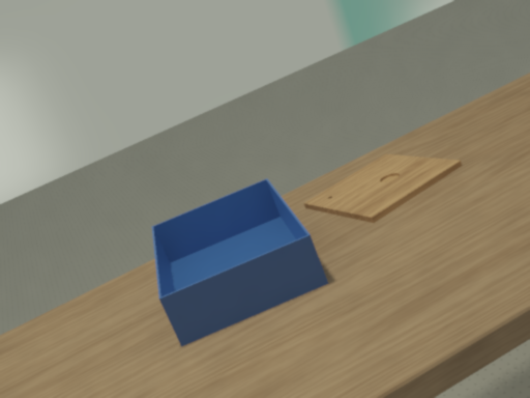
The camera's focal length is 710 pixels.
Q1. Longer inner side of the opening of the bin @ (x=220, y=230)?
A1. 10 inches.

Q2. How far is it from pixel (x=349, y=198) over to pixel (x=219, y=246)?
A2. 8 inches.

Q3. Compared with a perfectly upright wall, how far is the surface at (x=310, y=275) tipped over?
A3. 0°.

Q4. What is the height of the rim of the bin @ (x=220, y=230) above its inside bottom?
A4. 2 inches.

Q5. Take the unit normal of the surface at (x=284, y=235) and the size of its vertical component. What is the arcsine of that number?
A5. 89°.

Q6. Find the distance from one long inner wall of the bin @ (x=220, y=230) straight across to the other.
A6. 7 inches.

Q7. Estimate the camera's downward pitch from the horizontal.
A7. 19°.

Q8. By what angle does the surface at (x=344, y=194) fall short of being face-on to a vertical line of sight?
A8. 0°.

